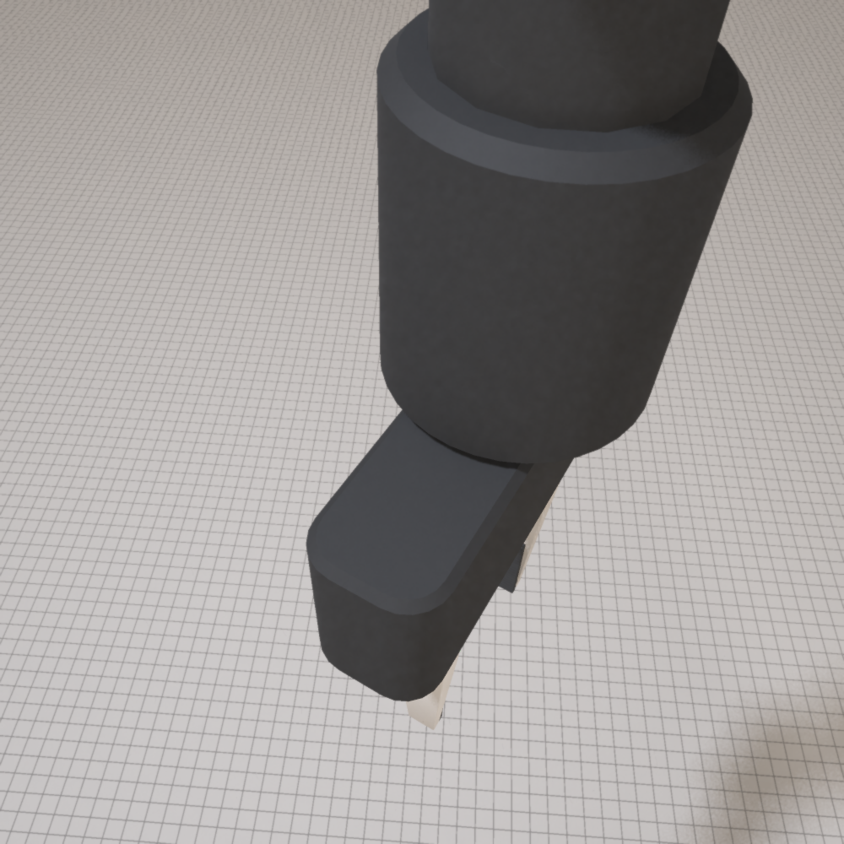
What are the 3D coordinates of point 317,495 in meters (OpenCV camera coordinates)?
(-0.189, 0.134, 1.508)

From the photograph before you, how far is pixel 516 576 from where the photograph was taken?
291 millimetres

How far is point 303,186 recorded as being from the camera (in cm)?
218.8

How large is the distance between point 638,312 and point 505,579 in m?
0.179

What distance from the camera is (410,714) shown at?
0.268 metres

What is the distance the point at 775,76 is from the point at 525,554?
2866 millimetres

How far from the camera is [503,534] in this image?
0.168 metres

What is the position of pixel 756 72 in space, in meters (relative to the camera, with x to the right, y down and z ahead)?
(1.081, -1.130, 2.684)

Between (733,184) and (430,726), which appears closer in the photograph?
(430,726)

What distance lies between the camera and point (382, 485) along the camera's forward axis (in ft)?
0.520

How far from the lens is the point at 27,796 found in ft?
3.775

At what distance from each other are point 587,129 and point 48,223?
2.206 metres

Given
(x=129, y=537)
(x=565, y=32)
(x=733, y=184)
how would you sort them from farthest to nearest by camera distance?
1. (x=733, y=184)
2. (x=129, y=537)
3. (x=565, y=32)

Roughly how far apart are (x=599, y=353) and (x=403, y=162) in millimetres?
45

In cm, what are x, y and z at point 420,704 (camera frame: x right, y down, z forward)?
(0.0, 8.6, 25.3)

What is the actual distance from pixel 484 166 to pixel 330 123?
2.458 m

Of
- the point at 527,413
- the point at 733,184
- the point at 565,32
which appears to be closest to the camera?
the point at 565,32

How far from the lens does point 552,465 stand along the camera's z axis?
7.40 inches

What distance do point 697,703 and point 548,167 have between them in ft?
4.262

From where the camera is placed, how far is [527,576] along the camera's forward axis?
4.599 feet

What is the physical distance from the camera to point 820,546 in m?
1.454
